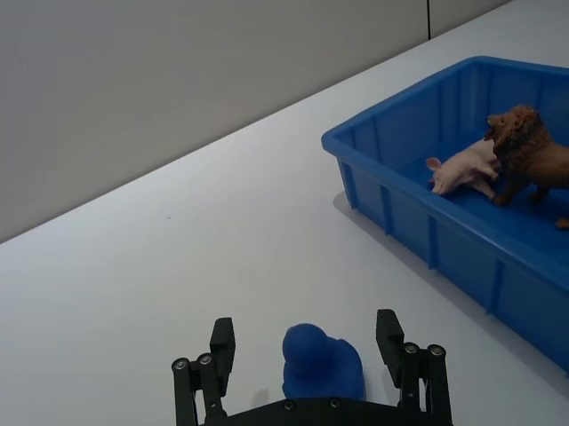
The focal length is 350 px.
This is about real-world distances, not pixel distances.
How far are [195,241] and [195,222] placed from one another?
0.031 m

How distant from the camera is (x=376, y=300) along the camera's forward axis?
0.792 feet

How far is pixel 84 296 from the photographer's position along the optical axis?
32.5 centimetres

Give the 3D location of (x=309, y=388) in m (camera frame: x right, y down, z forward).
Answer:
(0.012, 0.094, 0.180)

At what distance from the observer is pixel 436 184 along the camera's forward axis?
0.927ft

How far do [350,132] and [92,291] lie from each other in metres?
0.279

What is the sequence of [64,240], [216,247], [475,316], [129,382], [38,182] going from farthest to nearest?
[38,182] → [64,240] → [216,247] → [129,382] → [475,316]

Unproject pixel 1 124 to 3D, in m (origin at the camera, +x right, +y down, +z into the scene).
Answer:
(-0.334, -0.097, 0.406)

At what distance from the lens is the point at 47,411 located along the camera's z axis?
246 millimetres

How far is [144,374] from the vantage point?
0.248 metres

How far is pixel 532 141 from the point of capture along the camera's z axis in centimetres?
22.8

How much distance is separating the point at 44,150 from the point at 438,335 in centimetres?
48.1

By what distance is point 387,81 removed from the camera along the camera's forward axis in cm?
50.7

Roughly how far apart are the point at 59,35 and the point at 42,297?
0.287 metres

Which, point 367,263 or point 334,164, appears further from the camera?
point 334,164

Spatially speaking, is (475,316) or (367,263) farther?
(367,263)

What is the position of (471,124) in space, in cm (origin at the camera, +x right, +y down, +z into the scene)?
(18.6, -8.3, 34.9)

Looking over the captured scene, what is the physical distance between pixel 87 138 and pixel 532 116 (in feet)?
1.564

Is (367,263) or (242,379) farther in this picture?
(367,263)

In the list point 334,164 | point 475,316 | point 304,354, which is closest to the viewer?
point 304,354

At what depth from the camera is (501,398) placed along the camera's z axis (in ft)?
0.583

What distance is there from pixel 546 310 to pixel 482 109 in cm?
23.0

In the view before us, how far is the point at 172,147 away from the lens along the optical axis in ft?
1.647
